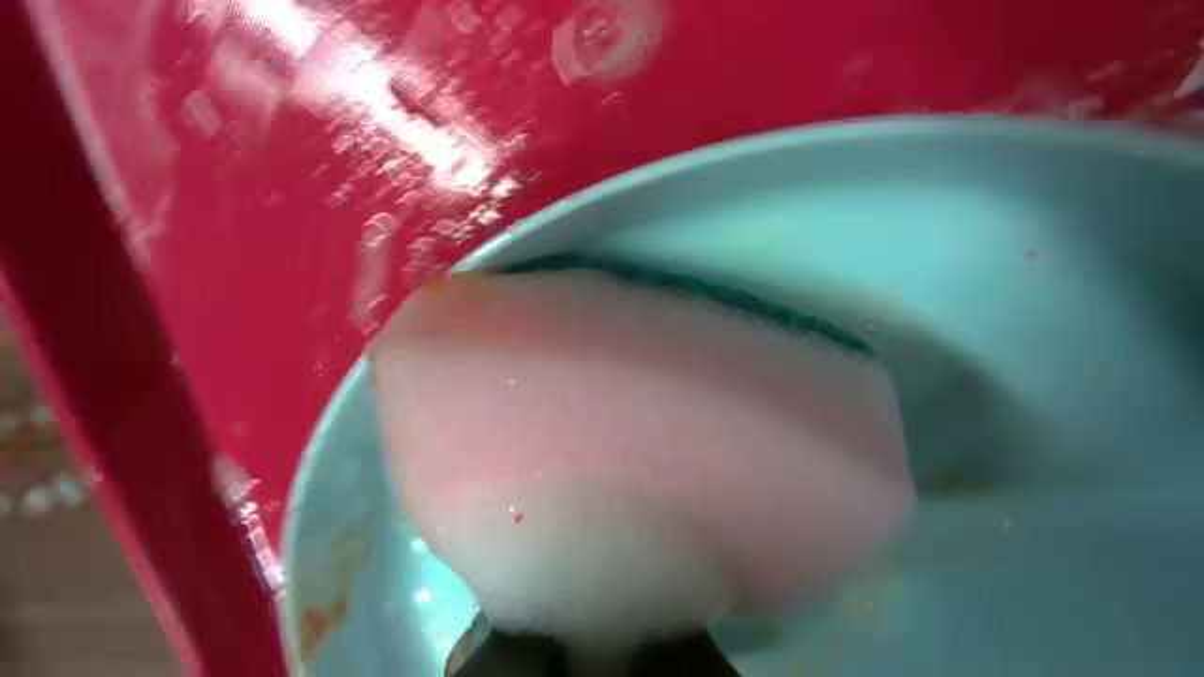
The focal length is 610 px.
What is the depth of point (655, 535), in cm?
7.1
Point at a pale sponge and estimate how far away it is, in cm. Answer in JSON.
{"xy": [638, 452], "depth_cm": 7.1}
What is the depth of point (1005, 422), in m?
0.087
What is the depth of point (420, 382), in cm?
7.6
